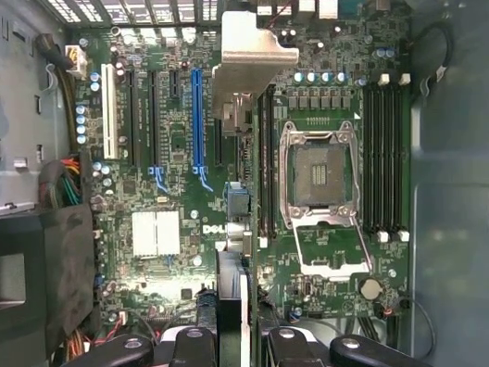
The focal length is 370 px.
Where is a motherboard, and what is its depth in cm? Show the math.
Pixel: (324, 143)
Edge pixels: (91, 171), (408, 158)
Size in pixels = sqrt((408 - 91)**2 + (171 - 158)**2) = 317 px
Physical size ~ 30.5 cm
Distance from the camera = focal length * physical size / size in pixels = 370 * 30.5 / 317 = 35.6 cm
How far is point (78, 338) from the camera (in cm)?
29.6
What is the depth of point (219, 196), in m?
0.35
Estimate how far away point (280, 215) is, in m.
0.35
